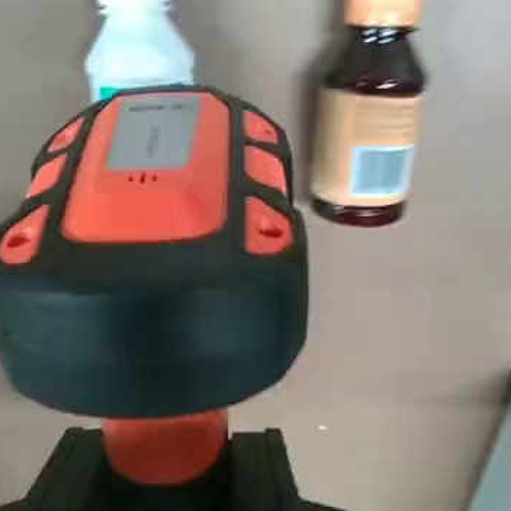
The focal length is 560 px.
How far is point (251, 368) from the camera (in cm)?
8.9
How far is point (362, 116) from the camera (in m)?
0.227
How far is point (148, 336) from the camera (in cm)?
8.3
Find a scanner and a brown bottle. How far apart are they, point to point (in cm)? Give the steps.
Scanner: pixel (148, 259), depth ≈ 8.5 cm
Brown bottle: pixel (370, 108), depth ≈ 22.4 cm
Gap in the image plane ≈ 9.9 cm
Depth gap = 22.4 - 8.5 = 13.9 cm
Distance = sqrt(gap in the image plane^2 + depth gap^2) = sqrt(9.9^2 + 13.9^2) = 17.1 cm
